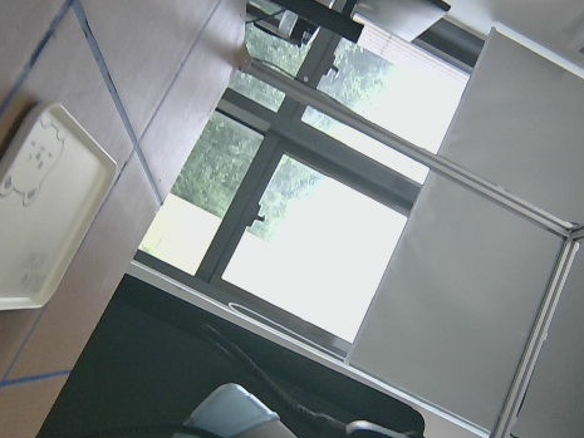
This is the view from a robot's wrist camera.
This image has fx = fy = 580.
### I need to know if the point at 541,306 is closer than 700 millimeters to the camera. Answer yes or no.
No.

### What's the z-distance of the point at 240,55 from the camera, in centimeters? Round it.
135 centimeters.

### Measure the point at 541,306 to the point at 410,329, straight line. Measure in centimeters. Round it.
121 centimeters.

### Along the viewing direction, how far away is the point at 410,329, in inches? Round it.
100 inches.

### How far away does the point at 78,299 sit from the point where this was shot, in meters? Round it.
1.02 meters.

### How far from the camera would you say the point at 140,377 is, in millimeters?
1922 millimeters.

